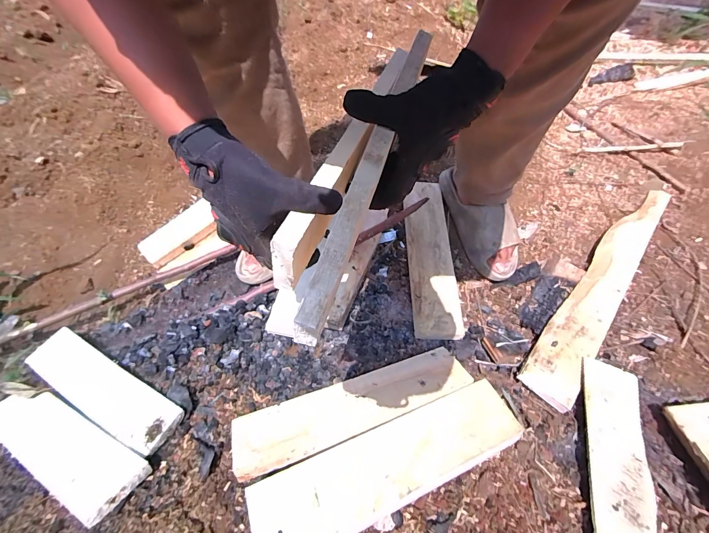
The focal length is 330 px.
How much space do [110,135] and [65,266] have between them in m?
0.382

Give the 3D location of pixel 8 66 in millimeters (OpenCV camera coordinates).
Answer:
(-1534, -887, 1466)

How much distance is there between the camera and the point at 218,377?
63.9 cm

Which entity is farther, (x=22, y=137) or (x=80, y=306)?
(x=22, y=137)

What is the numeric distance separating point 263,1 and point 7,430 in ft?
2.694

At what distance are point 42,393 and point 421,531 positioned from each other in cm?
73.2

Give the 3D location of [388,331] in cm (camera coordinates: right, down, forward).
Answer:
(6.7, 12.8, 65.2)

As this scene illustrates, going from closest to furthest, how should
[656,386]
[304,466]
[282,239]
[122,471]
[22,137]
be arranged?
[282,239] < [304,466] < [122,471] < [656,386] < [22,137]

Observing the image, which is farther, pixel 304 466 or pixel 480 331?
pixel 480 331

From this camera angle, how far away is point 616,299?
0.676 meters

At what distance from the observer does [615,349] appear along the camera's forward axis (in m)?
0.627

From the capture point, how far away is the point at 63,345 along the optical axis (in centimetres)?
71.0

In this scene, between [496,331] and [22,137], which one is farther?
[22,137]

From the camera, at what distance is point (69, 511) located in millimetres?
461

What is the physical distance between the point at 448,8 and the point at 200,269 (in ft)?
5.648

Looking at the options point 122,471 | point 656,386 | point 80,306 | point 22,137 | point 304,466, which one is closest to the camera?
point 304,466

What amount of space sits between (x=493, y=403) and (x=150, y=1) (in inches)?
25.08

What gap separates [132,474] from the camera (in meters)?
0.499

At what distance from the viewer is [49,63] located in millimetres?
1500

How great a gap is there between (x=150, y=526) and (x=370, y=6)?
195.5cm

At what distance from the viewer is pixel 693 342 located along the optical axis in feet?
1.986

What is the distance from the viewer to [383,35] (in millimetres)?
1359

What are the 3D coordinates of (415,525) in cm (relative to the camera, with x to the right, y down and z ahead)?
(8.2, 34.5, 44.1)
